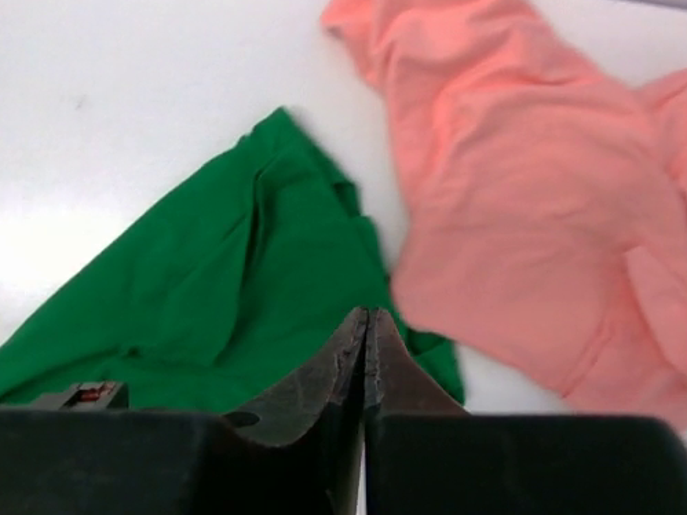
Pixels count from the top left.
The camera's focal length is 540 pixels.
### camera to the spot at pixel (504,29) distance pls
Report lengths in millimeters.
about 372 millimeters

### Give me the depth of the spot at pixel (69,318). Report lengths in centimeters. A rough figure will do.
about 39 centimeters

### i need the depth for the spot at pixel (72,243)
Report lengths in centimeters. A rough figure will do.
about 40 centimeters

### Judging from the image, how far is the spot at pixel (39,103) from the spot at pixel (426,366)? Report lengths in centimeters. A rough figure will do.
about 34 centimeters

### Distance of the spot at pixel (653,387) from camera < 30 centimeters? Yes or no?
no

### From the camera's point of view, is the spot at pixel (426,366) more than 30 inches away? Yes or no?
no

